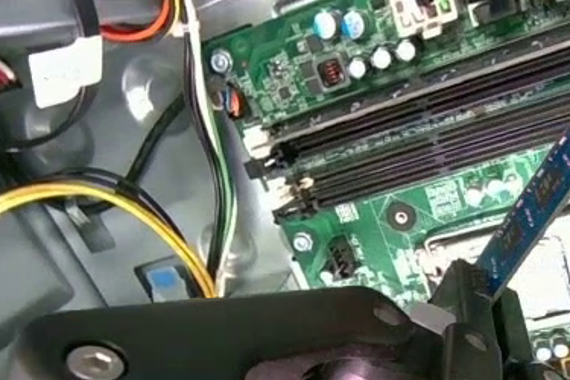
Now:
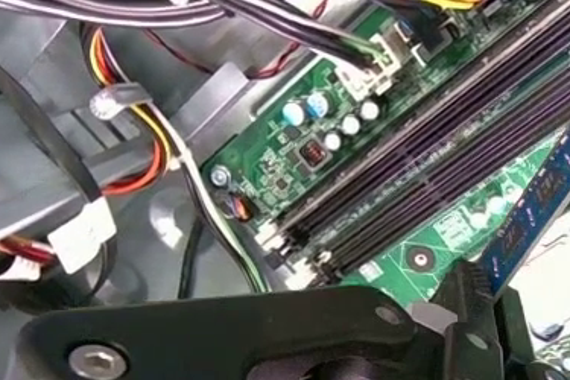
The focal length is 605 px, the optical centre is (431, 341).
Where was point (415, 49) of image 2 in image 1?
[473, 6]
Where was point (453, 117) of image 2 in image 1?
[483, 89]
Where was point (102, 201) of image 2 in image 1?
[98, 41]
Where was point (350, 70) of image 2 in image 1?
[408, 2]
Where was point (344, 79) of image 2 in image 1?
[395, 9]
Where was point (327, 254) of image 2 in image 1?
[309, 181]
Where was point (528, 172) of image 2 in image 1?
[533, 166]
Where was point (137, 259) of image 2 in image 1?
[93, 118]
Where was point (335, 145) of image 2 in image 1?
[358, 73]
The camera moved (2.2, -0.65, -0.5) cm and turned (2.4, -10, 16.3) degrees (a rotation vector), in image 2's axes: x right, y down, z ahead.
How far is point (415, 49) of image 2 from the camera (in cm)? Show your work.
Match in image 1: (473, 6)
Lens distortion: small
Corrected for the turn = (473, 6) rotated by (-2.4, 10, -16.3) degrees = (485, 21)
Disparity in x = 485 - 415 = 70 px
Pixels from centre = 485 - 431 = 54 px
Depth = (focal length · move right - pixels from centre · move ahead) / disparity = (605 · 2.2 - 54 · (-0.5)) / 70 = (1331 - (-27)) / 70 = 1358 / 70 = 19.4 cm
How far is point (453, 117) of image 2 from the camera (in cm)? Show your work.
Match in image 1: (483, 89)
Lens distortion: small
Corrected for the turn = (483, 89) rotated by (-2.4, 10, -16.3) degrees = (518, 94)
Disparity in x = 518 - 453 = 65 px
Pixels from centre = 518 - 431 = 87 px
Depth = (focal length · move right - pixels from centre · move ahead) / disparity = (605 · 2.2 - 87 · (-0.5)) / 65 = (1331 - (-43.5)) / 65 = 1374.5 / 65 = 21.1 cm
